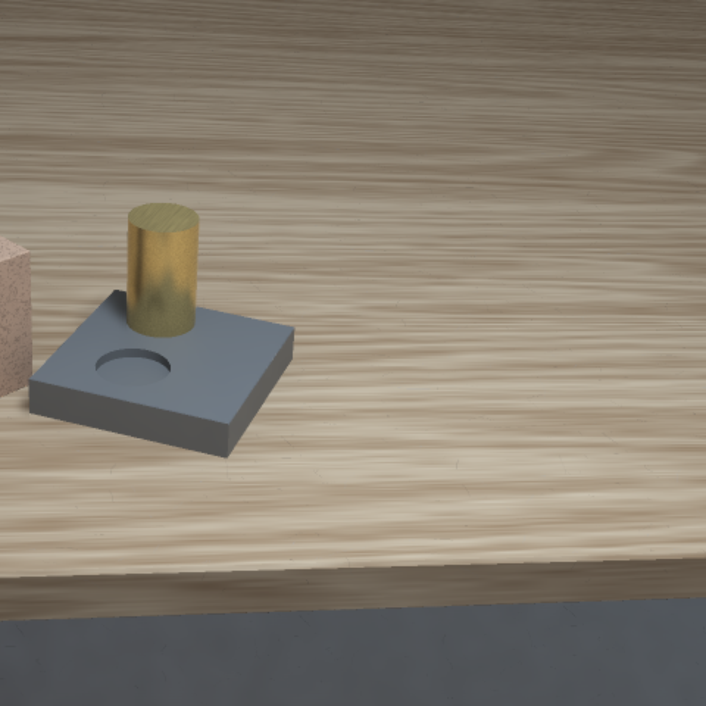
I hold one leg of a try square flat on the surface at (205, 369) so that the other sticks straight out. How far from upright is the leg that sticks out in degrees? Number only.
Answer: 0
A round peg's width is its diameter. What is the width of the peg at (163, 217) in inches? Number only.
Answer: 1.6
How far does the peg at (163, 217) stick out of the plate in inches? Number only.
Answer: 2.7
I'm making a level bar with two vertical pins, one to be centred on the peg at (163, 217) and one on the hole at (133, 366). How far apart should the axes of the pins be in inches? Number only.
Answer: 2.2
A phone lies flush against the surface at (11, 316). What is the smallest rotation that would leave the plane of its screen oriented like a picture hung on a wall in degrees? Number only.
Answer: 0
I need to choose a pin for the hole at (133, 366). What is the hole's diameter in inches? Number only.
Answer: 1.6
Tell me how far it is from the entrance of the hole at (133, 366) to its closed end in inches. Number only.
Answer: 0.2
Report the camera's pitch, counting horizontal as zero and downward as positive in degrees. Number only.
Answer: 29
